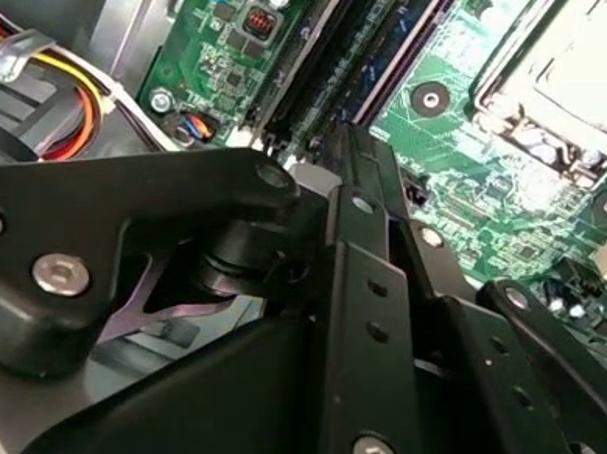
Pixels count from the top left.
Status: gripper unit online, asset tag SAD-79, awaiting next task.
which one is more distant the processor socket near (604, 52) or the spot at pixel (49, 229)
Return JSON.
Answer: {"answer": "processor socket near (604, 52)"}
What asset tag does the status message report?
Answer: The reported asset tag is SAD-79.
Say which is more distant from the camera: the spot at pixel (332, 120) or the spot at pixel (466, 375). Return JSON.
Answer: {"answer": "spot at pixel (332, 120)"}
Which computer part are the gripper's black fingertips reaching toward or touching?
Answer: A memory module or its slot
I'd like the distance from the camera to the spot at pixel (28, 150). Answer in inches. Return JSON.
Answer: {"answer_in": 5.6}
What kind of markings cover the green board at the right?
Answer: Fine pale circuit traces and printed markings
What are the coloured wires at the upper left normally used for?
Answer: Carrying electrical power
